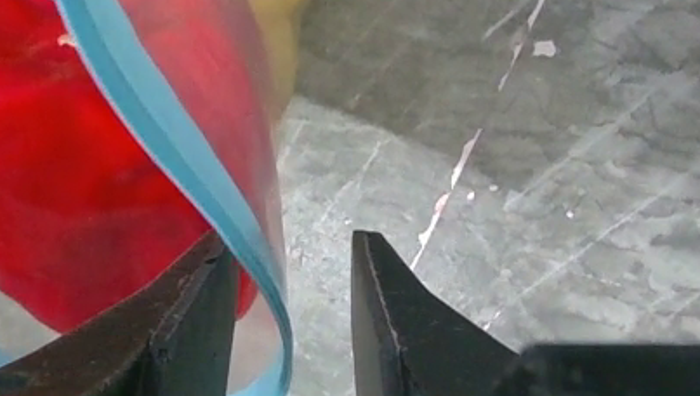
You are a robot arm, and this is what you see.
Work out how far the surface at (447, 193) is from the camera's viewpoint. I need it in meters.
From where the picture was taken, the surface at (447, 193) is about 0.291 meters away.
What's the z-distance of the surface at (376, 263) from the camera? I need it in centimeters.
The surface at (376, 263) sits 12.0 centimeters from the camera.
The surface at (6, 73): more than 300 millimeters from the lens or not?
No.
